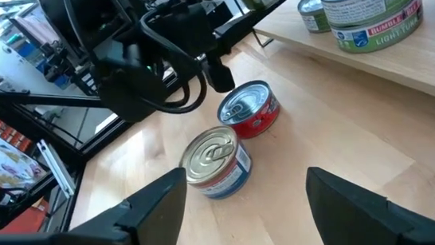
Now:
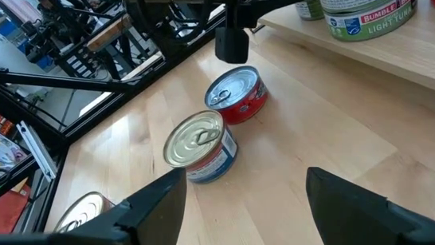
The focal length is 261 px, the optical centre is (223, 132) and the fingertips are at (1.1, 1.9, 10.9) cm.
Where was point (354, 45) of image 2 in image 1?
[362, 56]
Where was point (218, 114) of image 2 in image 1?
[231, 129]
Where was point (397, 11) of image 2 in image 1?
[404, 22]
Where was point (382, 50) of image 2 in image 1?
[392, 62]
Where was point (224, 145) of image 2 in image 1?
[238, 160]
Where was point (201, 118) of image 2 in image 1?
[214, 134]
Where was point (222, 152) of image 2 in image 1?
[237, 167]
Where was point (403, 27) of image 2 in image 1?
[411, 38]
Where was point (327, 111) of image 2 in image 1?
[340, 123]
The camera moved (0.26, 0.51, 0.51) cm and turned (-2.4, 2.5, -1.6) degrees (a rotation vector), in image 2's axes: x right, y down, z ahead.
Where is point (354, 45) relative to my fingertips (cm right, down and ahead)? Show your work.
Same point in image 1: (362, 56)
Lens distortion: small
Corrected for the turn = (362, 56) rotated by (2.4, -2.5, 1.6) degrees = (352, 50)
Disparity in y = 50 - 45 = 5 px, too small to triangulate
Depth ≈ 26.9 cm
Right of the camera ≈ 13.7 cm
Down from the camera ≈ -9.1 cm
From the fingertips = (right, down, depth) - fingertips = (13.7, -9.1, 26.9) - (1.1, 1.9, 10.9) = (12.6, -11.0, 16.0) cm
Between the fingers? no
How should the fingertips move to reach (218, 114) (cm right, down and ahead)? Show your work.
Same point in image 1: (231, 129)
Lens distortion: small
Corrected for the turn = (231, 129) rotated by (2.4, -2.5, 1.6) degrees = (220, 118)
Disparity in y = 118 - 114 = 4 px, too small to triangulate
Depth ≈ 31.2 cm
Right of the camera = (x - centre x) * depth / focal length = (218 - 223) * 31.2 / 261 = -0.6 cm
Down from the camera = (y - centre y) * depth / focal length = (114 - 132) * 31.2 / 261 = -2.2 cm
From the fingertips = (right, down, depth) - fingertips = (-0.6, -2.2, 31.2) - (1.1, 1.9, 10.9) = (-1.7, -4.1, 20.3) cm
Between the fingers? no
